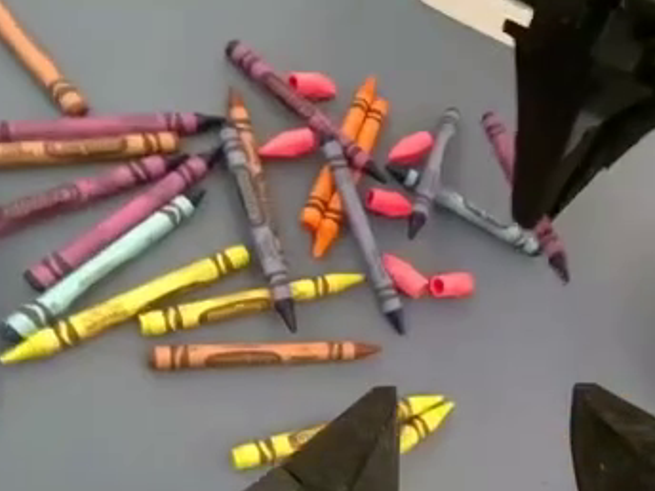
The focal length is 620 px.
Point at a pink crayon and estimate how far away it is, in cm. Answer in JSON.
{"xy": [412, 149], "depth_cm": 29.9}
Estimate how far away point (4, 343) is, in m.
0.21
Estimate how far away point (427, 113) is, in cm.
32.2
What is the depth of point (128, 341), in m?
0.23
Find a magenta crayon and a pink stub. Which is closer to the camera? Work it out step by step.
Magenta crayon: at (59, 263), depth ≈ 21.7 cm
Pink stub: at (412, 282), depth ≈ 27.7 cm
Depths: 21.7 < 27.7
Closer: magenta crayon
